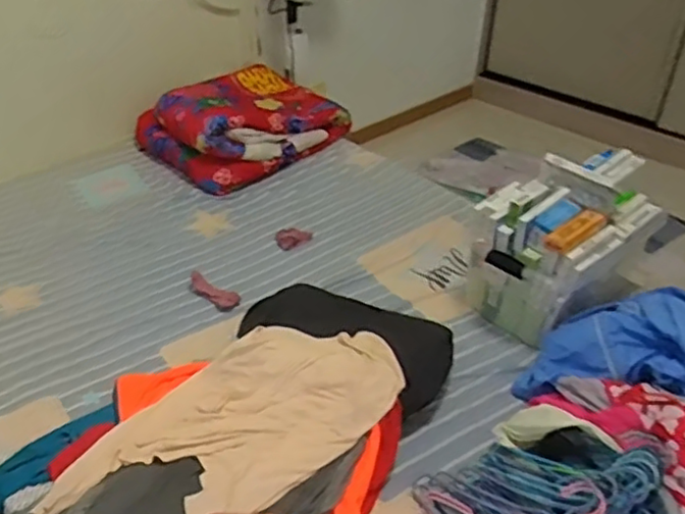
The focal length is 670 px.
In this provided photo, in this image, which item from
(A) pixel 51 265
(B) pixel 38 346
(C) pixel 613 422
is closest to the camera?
(C) pixel 613 422

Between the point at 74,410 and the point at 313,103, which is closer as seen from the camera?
the point at 74,410

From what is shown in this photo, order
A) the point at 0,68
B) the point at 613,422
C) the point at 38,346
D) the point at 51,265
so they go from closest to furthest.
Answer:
the point at 613,422
the point at 38,346
the point at 51,265
the point at 0,68

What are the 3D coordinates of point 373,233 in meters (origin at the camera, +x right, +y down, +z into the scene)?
(0.074, -0.065, 1.927)

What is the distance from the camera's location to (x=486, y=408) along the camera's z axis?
146.5 cm

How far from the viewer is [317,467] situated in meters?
1.19

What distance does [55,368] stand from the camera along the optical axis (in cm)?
153.5

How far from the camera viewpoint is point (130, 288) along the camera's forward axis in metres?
1.76

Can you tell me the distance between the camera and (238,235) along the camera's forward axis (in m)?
1.92

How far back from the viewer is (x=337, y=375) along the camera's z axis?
130.1 centimetres

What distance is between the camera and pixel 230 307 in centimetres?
164.0

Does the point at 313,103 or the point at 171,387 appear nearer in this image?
the point at 171,387

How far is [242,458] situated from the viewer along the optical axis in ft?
3.95

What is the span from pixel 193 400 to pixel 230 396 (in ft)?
0.27

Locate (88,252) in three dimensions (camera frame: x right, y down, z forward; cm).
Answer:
(-73.8, -1.6, 184.6)

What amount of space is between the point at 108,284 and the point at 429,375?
897 mm

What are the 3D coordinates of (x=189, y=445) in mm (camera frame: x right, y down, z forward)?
(-293, 358, 1230)

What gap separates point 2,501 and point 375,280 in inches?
40.33

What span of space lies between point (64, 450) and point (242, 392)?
0.38 m

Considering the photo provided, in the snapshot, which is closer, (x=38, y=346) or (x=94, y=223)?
(x=38, y=346)

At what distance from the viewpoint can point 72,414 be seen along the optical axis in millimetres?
1363

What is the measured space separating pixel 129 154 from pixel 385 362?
4.921ft

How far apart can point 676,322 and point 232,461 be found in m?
0.86
